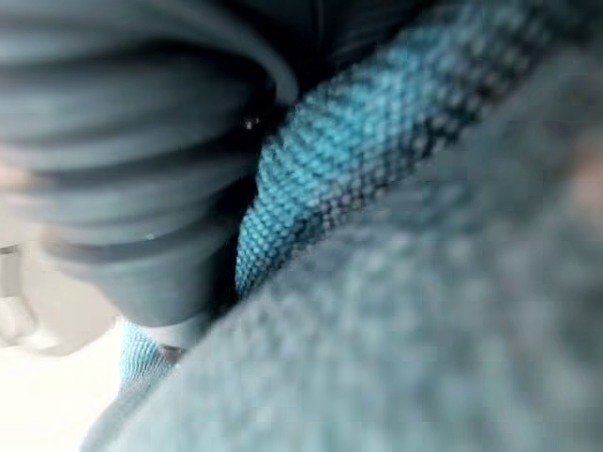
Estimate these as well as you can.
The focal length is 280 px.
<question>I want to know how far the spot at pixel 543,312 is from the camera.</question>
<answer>5.4 centimeters</answer>
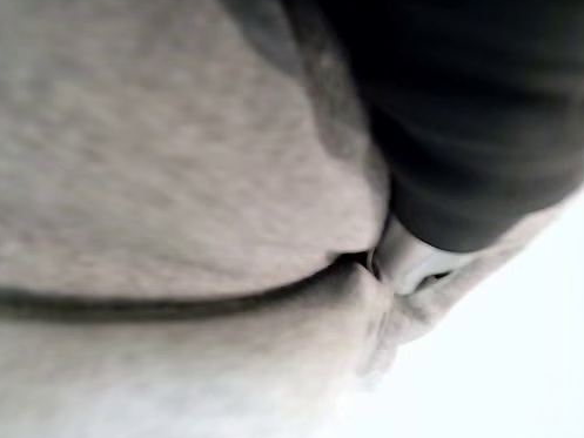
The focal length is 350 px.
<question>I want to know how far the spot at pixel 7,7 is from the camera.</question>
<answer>4.1 centimeters</answer>
